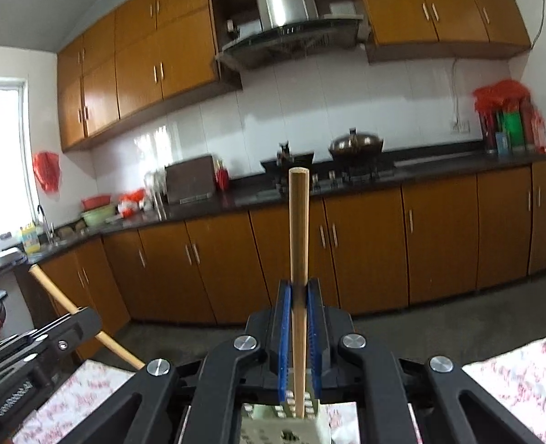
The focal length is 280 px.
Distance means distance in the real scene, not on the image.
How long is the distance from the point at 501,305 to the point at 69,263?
247.2cm

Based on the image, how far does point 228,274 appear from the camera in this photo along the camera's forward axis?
1.50m

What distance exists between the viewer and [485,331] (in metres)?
0.97

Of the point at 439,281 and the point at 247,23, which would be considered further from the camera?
the point at 247,23

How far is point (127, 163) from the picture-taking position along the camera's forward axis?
213.0cm

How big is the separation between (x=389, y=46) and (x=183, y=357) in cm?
206.0

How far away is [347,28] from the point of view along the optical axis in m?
1.19

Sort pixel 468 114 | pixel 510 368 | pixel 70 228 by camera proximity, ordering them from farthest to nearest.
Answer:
pixel 70 228 → pixel 468 114 → pixel 510 368

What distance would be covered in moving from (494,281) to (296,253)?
5.357ft

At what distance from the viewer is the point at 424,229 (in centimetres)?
119.9

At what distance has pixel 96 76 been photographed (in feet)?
5.23

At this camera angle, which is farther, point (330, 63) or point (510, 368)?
point (330, 63)

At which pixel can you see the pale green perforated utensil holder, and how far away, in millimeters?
(283, 441), 197 millimeters

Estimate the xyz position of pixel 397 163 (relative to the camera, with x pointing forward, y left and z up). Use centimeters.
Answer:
(161.1, -77.5, 36.6)

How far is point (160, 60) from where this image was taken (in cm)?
146.3

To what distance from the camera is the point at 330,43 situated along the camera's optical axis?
1.41 meters

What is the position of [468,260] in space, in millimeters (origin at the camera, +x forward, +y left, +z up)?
(1182, -995, -204)

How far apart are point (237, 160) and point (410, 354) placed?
1.57m
